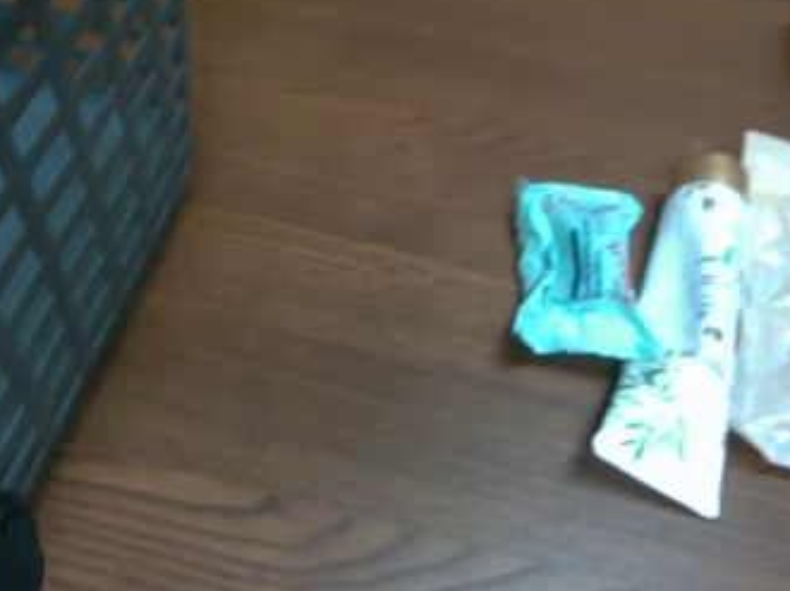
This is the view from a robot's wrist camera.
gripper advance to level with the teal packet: 11.5 in
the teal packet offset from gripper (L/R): Right by 3.0 in
